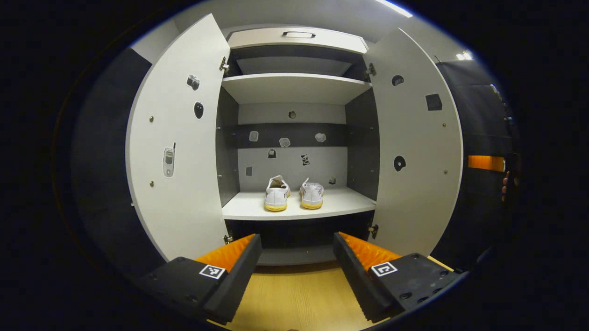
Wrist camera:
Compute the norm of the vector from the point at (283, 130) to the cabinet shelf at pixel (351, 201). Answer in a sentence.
The straight-line distance between the point at (283, 130) and the cabinet shelf at pixel (351, 201) is 426mm.
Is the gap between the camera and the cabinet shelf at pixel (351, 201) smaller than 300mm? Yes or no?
no
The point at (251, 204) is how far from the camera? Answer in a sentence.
The camera's distance to the point at (251, 204) comes out to 457mm.
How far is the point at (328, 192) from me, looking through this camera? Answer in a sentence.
The range from the camera to the point at (328, 192) is 581mm.
